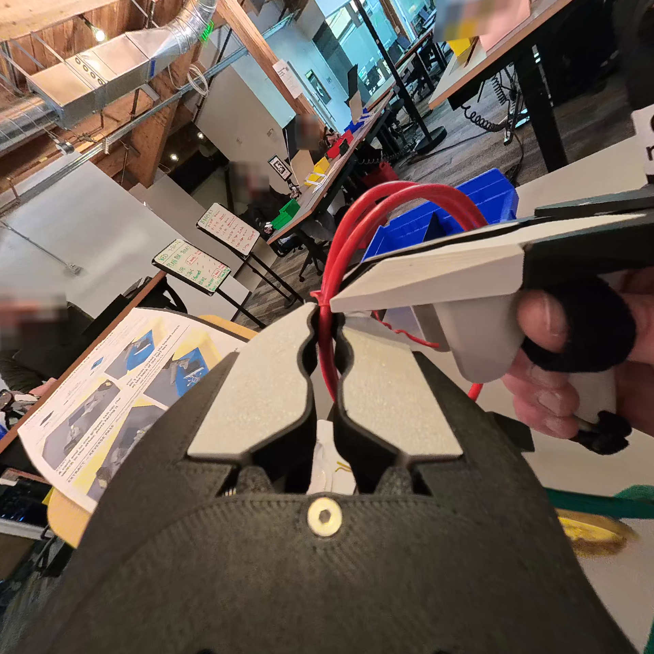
Query: From this vantage point, how far off is the point at (323, 321) (m)? Number only.
Result: 0.118
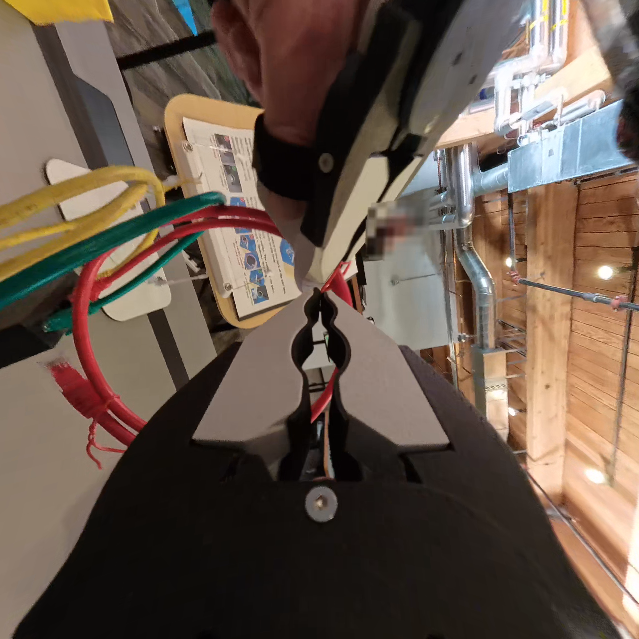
Query: From this vantage point, how far off is the point at (2, 136) (m)? Number only.
Result: 0.304
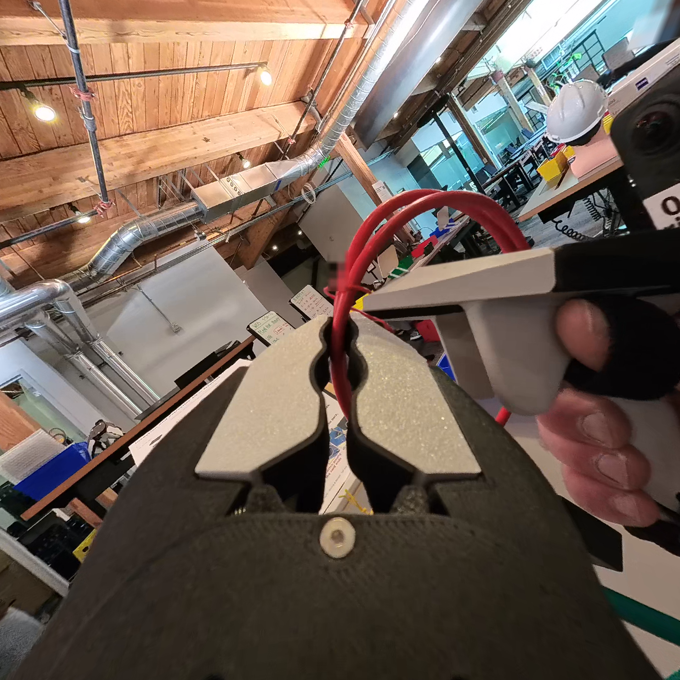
Query: From this vantage point, how far off is the point at (376, 275) (m)? Number only.
Result: 4.348
